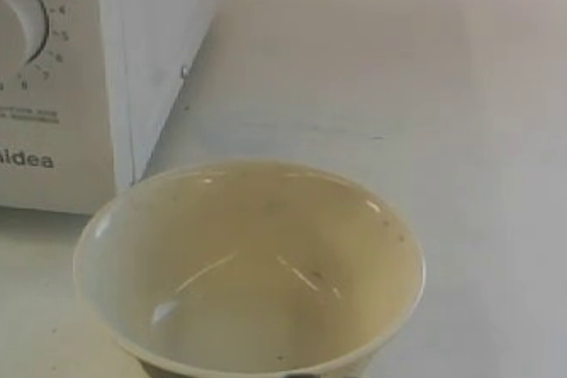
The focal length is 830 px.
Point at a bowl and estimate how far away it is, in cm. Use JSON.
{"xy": [250, 277], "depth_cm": 37.8}
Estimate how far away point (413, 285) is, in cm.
30.7
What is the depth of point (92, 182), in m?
0.38
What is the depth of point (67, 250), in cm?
39.1
